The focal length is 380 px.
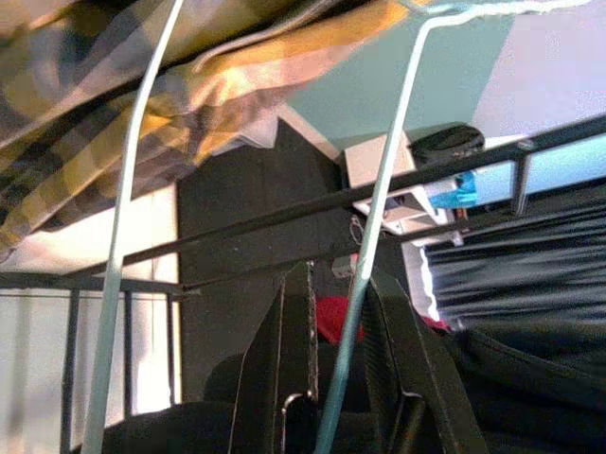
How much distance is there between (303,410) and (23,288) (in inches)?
33.25

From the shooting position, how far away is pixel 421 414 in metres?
0.065

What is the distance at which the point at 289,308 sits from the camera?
8.2 centimetres

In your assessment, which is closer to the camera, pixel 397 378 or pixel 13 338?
pixel 397 378

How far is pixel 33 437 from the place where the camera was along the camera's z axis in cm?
68.5

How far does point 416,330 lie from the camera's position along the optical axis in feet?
0.254

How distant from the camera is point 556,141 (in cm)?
36.2

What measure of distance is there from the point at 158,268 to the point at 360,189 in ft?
2.322

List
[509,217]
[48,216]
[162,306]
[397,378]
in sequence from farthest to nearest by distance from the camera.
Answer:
1. [162,306]
2. [509,217]
3. [48,216]
4. [397,378]

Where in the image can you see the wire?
(364, 275)

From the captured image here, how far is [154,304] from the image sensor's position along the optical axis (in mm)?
910

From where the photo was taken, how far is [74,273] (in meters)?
0.766

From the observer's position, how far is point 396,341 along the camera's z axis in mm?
74

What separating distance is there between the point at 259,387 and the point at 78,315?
2.834ft

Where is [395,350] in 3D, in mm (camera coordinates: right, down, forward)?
(18, 25, 73)

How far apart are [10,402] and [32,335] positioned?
0.114 meters

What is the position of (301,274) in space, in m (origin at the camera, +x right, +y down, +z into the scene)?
(0.000, 0.013, 0.093)

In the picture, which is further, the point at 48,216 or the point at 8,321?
the point at 8,321
